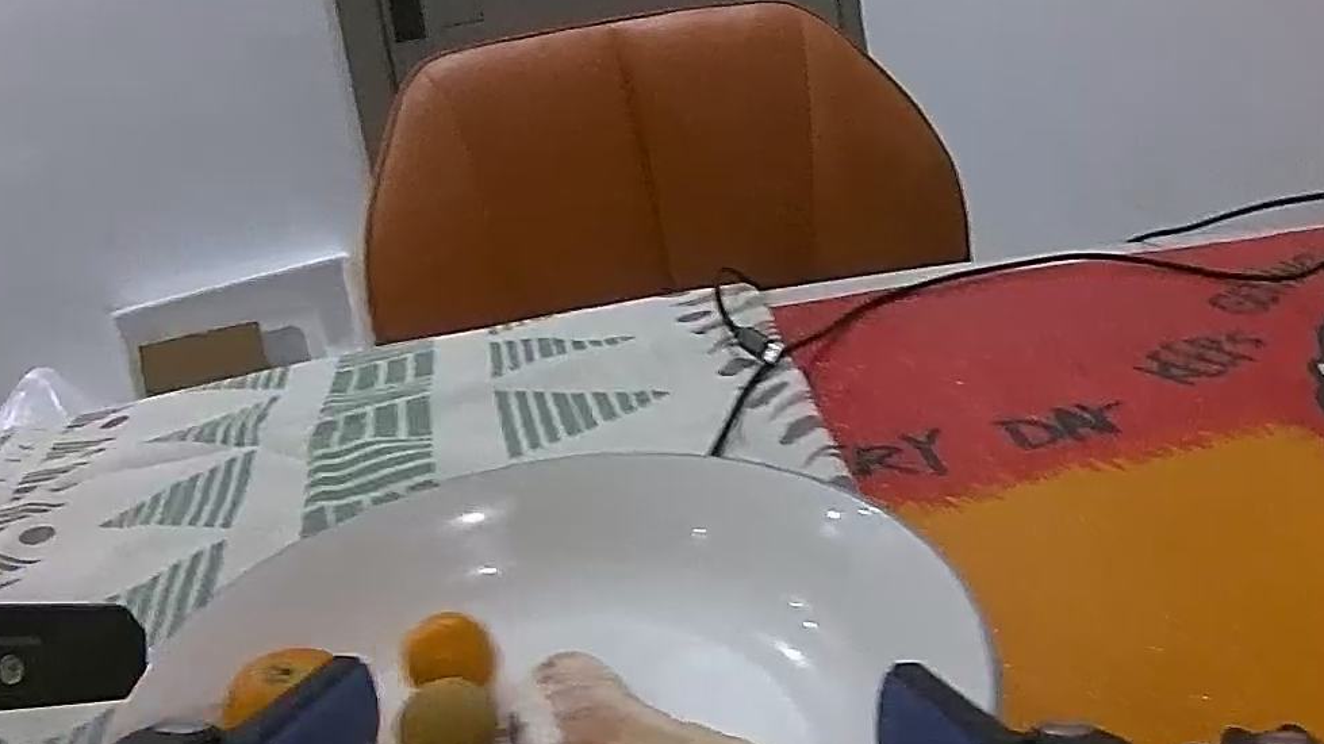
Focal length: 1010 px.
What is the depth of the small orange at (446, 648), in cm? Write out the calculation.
True span ≈ 2.4 cm
Opposite edges: (403, 649), (494, 648)
Apparent span = √((494 − 403)² + (649 − 648)²) = 91 px
Depth = focal length × true span ÷ apparent span = 1010 × 2.4 ÷ 91 = 26.6 cm
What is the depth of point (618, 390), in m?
0.449
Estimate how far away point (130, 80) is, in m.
1.552
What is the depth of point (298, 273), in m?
1.697
